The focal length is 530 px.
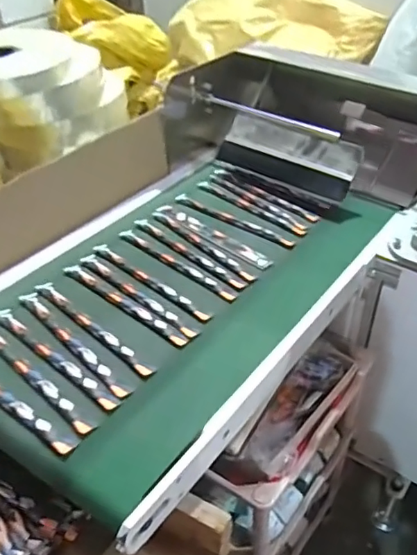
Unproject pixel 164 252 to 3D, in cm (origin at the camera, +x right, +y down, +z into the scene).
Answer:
(-6.5, -3.5, 81.3)

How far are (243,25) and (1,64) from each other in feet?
3.006

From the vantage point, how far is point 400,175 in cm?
100.5

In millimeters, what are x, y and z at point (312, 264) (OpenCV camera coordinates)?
(158, -18, 790)

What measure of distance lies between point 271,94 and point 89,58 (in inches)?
30.08

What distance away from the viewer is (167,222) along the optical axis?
88.5 cm

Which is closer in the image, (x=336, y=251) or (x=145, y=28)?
(x=336, y=251)

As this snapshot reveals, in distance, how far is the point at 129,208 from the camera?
93.9cm

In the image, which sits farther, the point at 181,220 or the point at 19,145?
the point at 19,145

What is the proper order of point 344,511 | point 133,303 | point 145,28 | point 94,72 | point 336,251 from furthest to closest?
1. point 145,28
2. point 94,72
3. point 344,511
4. point 336,251
5. point 133,303

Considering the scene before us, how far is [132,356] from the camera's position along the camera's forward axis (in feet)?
2.148

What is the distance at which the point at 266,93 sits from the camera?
1.049 m

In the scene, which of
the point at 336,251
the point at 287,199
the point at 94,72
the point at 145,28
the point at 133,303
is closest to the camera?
the point at 133,303

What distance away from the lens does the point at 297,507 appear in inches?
33.26

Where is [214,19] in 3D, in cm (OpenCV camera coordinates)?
(2.9, -97.2, 213.3)

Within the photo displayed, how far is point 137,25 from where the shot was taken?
1959 millimetres

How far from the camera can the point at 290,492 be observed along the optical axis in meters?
0.845

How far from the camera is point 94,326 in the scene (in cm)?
69.8

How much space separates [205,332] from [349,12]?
5.536ft

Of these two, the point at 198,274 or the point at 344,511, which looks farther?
the point at 344,511

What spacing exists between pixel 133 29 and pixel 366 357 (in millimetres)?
1564

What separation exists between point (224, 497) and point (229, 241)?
421 millimetres

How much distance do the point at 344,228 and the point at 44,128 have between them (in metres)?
1.136
